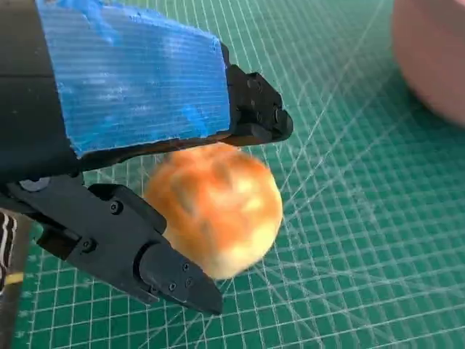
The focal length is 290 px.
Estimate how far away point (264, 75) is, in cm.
24.4
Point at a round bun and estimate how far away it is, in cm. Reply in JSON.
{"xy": [213, 207], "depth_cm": 11.6}
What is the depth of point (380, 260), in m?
0.165
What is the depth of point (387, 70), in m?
0.250
